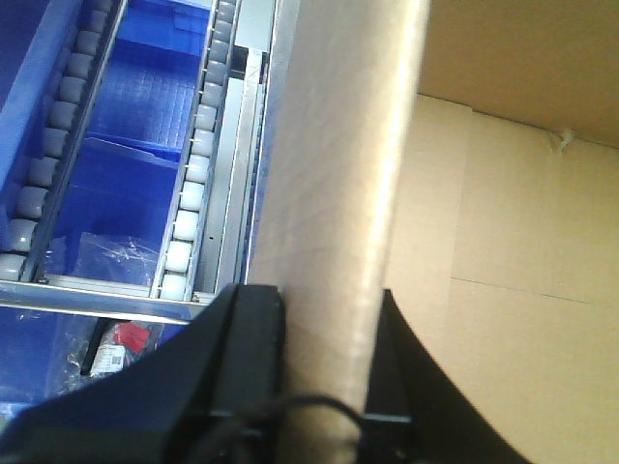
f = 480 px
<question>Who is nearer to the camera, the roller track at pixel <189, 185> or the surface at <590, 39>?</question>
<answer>the surface at <590, 39></answer>
